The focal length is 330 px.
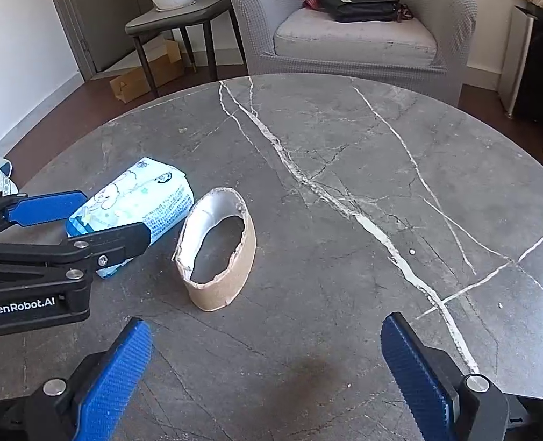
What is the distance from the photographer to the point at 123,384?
0.09m

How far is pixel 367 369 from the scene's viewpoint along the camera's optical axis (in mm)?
123

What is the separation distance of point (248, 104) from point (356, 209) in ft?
0.48

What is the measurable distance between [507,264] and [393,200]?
77 millimetres

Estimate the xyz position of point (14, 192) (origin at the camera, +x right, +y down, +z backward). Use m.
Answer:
(-0.561, -0.064, -0.559)

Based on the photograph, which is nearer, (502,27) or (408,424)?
(408,424)

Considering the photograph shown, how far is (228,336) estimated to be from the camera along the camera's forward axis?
0.14 m

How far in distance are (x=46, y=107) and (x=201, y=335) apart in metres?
2.30

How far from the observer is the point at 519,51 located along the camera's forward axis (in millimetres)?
905

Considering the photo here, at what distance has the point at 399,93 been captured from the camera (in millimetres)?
264

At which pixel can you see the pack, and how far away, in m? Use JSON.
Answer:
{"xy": [142, 197], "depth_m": 0.175}

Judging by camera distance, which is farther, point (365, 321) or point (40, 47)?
point (40, 47)

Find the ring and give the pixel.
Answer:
(218, 251)

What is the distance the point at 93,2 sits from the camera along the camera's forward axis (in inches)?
68.41

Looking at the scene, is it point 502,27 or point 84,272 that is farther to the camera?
point 502,27

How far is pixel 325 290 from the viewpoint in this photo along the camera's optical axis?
0.496 feet

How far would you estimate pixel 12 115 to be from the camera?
59.26 inches

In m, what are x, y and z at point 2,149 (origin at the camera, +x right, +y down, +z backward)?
(-1.629, -0.441, -1.481)

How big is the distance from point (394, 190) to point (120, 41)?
8.723 feet
